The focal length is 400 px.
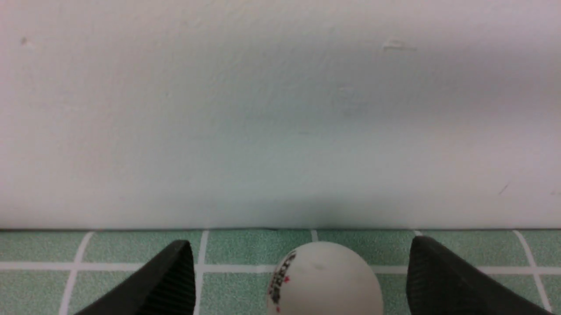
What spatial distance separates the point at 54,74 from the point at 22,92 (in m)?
0.013

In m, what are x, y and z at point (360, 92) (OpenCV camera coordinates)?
(0.021, -0.021, 0.118)

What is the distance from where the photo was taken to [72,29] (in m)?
0.097

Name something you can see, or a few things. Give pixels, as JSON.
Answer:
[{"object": "logo ball", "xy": [324, 280]}]

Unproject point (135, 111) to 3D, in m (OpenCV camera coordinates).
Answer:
(-0.046, -0.016, 0.119)

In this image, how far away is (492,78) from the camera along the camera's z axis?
117 mm

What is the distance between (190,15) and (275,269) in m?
0.102

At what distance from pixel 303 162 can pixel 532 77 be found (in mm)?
76

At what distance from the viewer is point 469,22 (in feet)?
0.331

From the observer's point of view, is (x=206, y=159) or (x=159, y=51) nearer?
(x=159, y=51)

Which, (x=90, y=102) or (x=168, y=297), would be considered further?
(x=90, y=102)

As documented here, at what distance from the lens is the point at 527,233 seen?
18.6cm

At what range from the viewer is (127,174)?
0.143 m

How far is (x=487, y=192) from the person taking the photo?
16.8 centimetres

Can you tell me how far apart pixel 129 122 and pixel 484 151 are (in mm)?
122

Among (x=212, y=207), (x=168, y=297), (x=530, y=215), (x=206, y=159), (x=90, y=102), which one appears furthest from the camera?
(x=530, y=215)

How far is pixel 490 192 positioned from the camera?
16.8cm

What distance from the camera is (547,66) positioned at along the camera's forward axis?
11.4 centimetres
